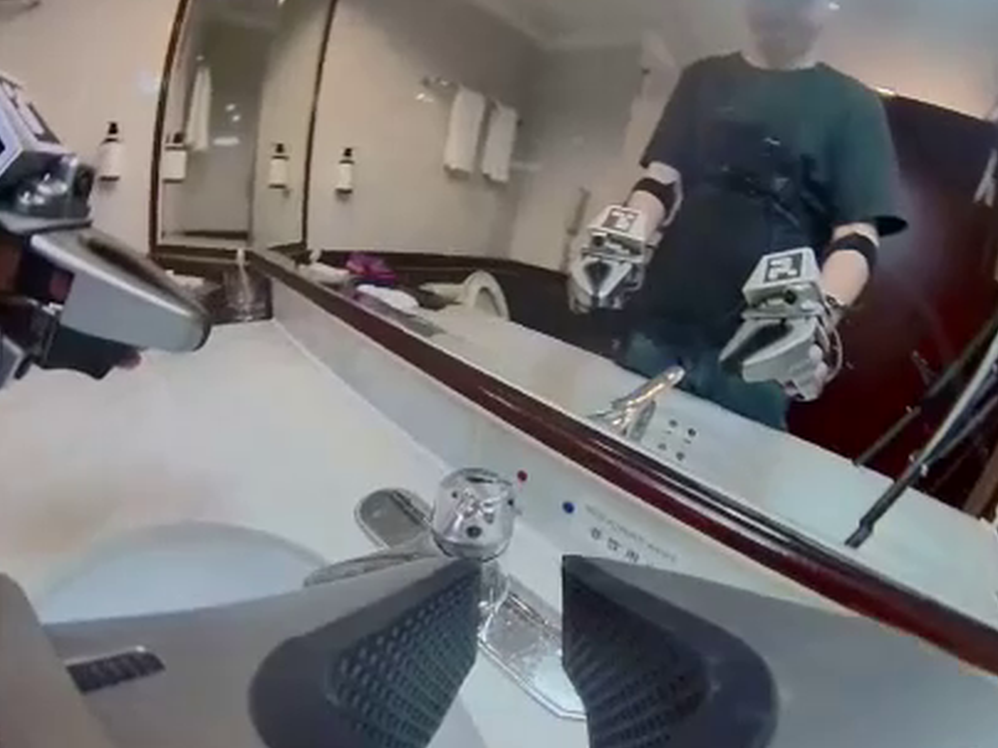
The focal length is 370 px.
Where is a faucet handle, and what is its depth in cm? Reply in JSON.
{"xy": [469, 523], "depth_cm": 21.9}
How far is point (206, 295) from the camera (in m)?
0.769
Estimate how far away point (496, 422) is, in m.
0.342
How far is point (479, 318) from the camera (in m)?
1.096
